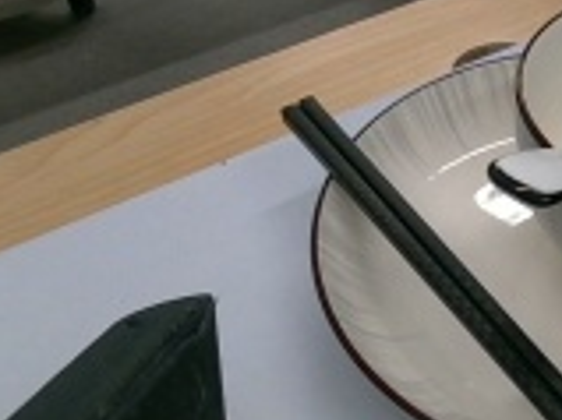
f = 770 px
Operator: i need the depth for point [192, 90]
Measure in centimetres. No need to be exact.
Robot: 40 centimetres.
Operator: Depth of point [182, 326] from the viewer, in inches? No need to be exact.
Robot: 4 inches.
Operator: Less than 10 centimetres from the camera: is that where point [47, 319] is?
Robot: No.
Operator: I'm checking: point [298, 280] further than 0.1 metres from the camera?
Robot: Yes.
